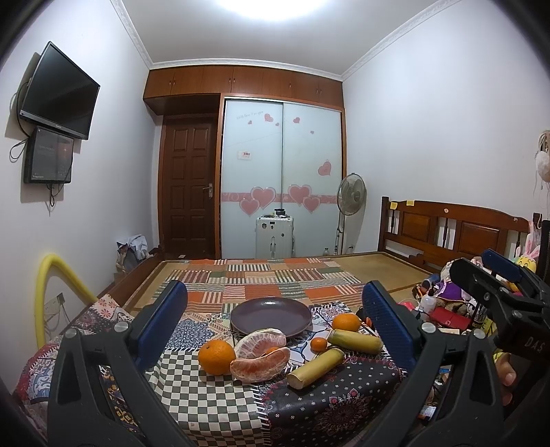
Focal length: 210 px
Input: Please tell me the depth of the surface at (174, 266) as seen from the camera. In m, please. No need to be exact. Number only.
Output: 1.3
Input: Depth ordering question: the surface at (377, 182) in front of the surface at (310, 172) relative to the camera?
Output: Yes.
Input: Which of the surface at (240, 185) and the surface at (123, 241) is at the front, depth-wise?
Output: surface at (123, 241)
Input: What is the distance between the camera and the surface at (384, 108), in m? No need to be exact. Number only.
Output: 1.6
